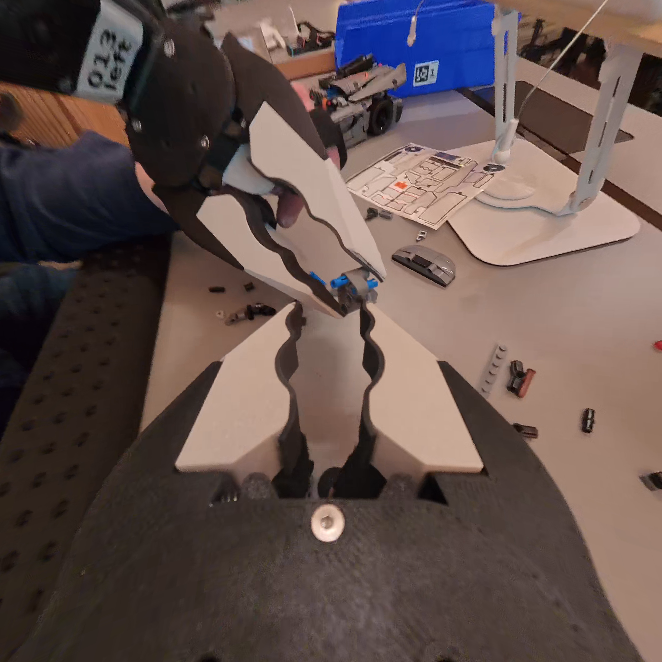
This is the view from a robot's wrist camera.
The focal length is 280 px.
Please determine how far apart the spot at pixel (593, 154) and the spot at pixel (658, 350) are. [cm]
roughly 16.6 centimeters

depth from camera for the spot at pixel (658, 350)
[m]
roughly 0.208 meters

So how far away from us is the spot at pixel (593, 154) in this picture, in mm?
roughly 233 millimeters

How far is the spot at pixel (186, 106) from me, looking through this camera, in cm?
roughly 14.1 centimeters

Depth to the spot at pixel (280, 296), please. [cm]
roughly 28.4 centimeters

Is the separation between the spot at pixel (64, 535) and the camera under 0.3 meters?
yes

